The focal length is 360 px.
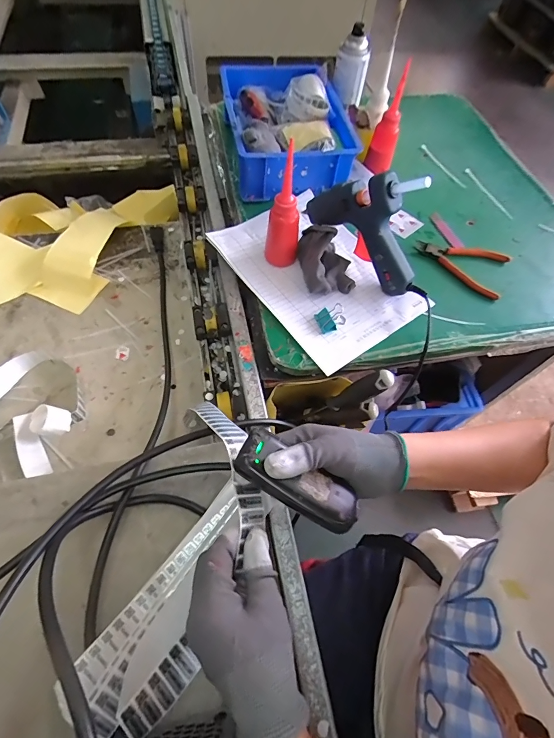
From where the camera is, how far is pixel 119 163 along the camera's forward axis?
877 millimetres

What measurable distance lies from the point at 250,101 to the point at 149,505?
2.360 ft

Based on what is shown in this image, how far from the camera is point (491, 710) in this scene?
219mm

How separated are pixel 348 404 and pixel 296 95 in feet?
1.904

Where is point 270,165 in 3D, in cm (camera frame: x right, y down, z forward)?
(-1.0, -32.5, 57.3)

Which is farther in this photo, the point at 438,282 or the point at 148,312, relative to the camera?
the point at 148,312

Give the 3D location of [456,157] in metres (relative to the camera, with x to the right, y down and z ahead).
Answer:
(0.357, -0.421, 0.713)

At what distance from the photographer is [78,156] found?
0.860m

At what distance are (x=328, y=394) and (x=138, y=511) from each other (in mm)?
325

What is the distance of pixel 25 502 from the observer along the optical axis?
14.99 inches

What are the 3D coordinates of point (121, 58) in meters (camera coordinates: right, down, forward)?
(-0.505, -1.006, 1.160)

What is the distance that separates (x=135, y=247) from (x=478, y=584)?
0.712m

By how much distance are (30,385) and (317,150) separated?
1.863ft

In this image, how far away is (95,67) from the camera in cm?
119.1

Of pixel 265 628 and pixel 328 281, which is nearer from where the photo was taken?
pixel 265 628

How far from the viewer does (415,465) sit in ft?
1.092

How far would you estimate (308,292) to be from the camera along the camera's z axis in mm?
521

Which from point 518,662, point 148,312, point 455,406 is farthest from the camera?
point 455,406

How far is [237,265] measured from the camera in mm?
536

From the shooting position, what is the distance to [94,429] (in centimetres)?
50.0

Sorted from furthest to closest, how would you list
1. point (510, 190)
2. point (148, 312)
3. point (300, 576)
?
point (510, 190) → point (148, 312) → point (300, 576)

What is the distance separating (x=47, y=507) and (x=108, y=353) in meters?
0.255

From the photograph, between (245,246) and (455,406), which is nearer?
(245,246)
